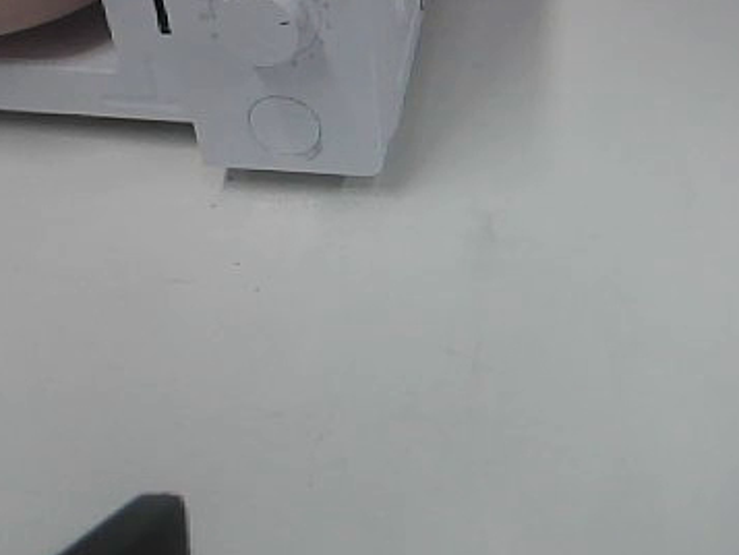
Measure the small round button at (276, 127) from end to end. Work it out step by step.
Real size ≈ 3.3 cm
Opposite edges: (251, 127), (319, 127)
Size in pixels = 319 - 251 = 68 px
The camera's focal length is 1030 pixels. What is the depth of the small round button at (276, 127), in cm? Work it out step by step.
Depth = focal length × real size / size in pixels = 1030 × 3.3 / 68 = 50.0 cm
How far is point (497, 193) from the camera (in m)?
0.530
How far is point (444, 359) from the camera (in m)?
0.456
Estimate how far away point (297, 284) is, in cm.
48.7
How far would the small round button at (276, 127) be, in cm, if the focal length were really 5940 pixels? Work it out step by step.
Depth = focal length × real size / size in pixels = 5940 × 3.3 / 68 = 288.3 cm
